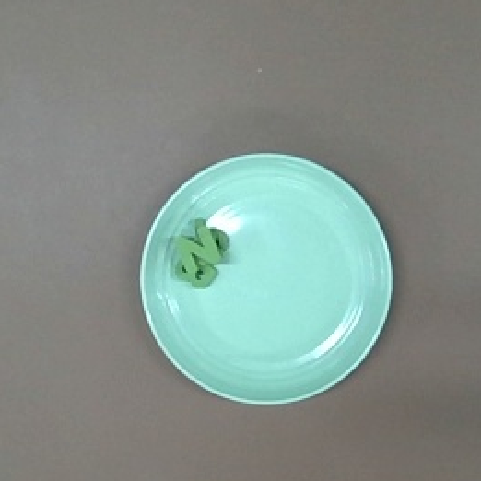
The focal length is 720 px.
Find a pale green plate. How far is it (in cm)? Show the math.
Location: (290, 316)
Edge pixels: (140, 278), (391, 278)
Span in pixels = 391 - 140 = 251 px
Real span ≈ 20.0 cm
Depth = focal length · real span / span in pixels = 720 · 20.0 / 251 = 57.4 cm
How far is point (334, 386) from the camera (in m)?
0.604
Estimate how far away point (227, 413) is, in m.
0.612
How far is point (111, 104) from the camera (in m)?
0.579
